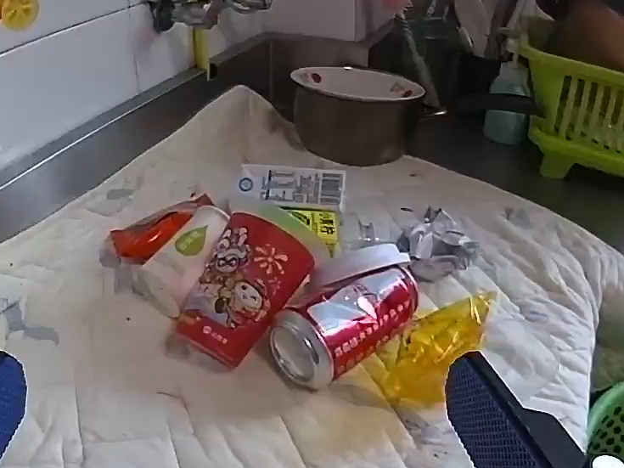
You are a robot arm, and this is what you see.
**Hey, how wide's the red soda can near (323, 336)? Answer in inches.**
Probably around 2.3 in.

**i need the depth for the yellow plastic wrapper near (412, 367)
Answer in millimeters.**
Roughly 344 mm.

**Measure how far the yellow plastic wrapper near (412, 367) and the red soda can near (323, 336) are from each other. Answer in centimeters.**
They're about 7.1 cm apart.

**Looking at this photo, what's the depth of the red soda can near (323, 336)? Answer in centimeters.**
I'd say 34.2 cm.

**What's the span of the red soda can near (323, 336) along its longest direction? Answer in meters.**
Around 0.124 m, longest side.

